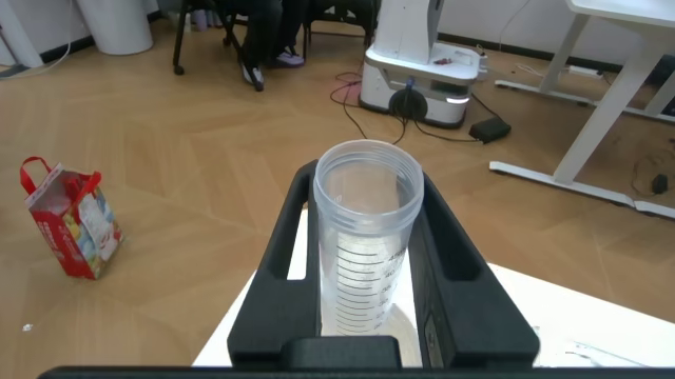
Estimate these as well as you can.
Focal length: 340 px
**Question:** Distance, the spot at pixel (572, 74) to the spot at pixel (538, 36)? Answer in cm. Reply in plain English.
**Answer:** The 3D distance between the spot at pixel (572, 74) and the spot at pixel (538, 36) comes to 43 cm.

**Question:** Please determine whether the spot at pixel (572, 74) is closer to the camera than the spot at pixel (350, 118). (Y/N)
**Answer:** N

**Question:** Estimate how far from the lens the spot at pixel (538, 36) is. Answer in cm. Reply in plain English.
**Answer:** The spot at pixel (538, 36) is at a depth of 266 cm.

